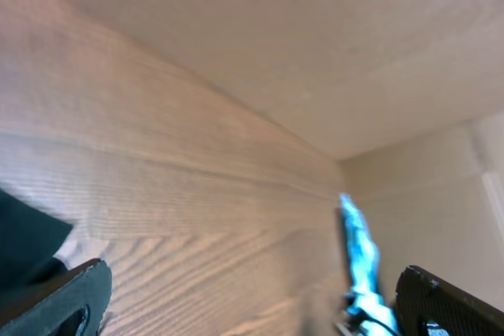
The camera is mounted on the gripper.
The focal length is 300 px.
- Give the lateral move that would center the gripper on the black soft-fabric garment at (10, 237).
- left 17 cm
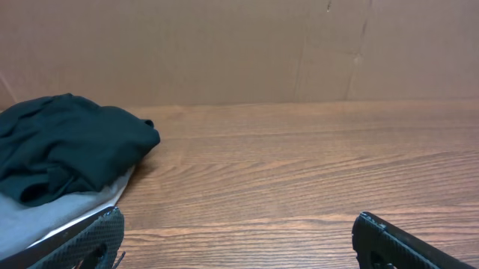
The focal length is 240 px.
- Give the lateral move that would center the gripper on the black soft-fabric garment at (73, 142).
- left 19 cm
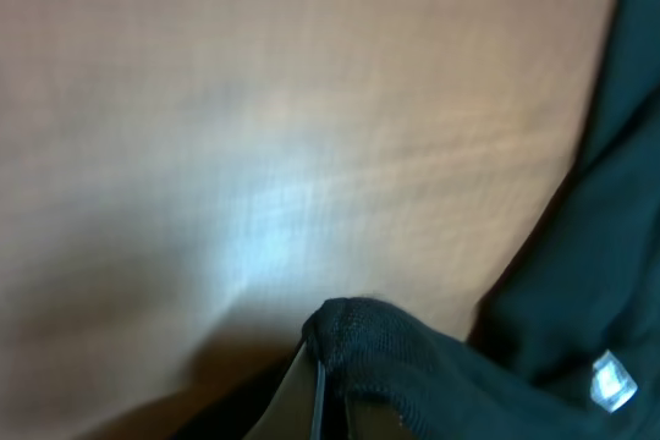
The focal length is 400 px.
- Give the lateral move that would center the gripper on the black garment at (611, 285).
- right 15 cm
